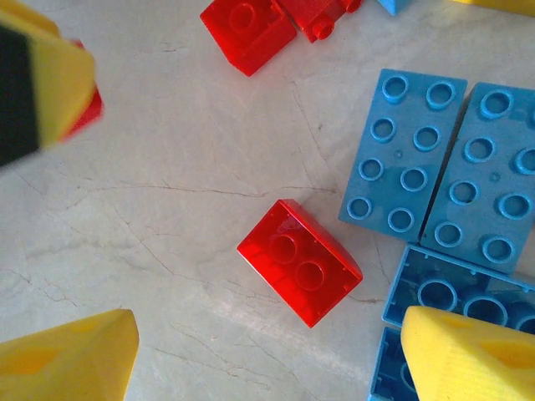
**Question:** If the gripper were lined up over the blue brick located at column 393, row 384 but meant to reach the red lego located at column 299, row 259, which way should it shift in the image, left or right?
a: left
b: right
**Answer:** a

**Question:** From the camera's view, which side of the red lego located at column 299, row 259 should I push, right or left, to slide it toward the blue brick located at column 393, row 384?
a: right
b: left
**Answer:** b

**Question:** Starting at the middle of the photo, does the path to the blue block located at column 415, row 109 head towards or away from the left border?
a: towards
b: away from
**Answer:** b

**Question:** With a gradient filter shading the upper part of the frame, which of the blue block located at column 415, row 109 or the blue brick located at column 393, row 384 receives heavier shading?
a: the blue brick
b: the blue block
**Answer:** b

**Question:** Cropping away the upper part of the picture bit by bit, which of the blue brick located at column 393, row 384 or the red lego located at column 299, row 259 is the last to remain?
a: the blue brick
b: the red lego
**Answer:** a

